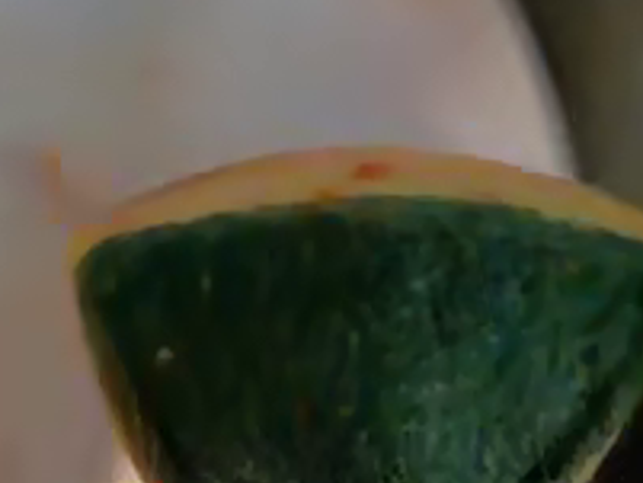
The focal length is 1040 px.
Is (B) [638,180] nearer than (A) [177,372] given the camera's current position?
No

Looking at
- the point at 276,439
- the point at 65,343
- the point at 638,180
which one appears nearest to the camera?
the point at 276,439

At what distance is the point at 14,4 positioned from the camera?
0.375ft

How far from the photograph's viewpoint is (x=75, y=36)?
12.0cm

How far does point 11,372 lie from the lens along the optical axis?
0.115 metres

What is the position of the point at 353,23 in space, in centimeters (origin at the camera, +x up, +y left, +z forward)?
(3.1, -0.5, 14.9)

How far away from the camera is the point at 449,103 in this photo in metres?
0.164

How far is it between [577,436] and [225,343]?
31 mm

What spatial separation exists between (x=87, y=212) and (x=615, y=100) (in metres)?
0.116

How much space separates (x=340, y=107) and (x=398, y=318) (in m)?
0.067

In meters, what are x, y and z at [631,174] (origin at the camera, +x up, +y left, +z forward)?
(0.013, -0.061, 0.203)

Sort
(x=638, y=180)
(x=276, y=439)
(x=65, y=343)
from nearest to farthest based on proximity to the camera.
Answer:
(x=276, y=439)
(x=65, y=343)
(x=638, y=180)

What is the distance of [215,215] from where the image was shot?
0.090 meters

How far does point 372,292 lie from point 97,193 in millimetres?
48

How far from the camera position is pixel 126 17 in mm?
124

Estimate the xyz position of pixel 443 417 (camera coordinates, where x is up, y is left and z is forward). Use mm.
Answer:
(-15, -10, 86)

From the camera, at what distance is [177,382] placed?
8.9 centimetres

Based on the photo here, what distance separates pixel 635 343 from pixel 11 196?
67 mm

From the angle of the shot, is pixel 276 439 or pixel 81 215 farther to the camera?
pixel 81 215

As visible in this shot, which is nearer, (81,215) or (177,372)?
(177,372)

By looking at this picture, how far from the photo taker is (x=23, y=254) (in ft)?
0.380

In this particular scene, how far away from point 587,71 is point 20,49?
11.2 centimetres

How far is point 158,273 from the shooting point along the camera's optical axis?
0.090 meters
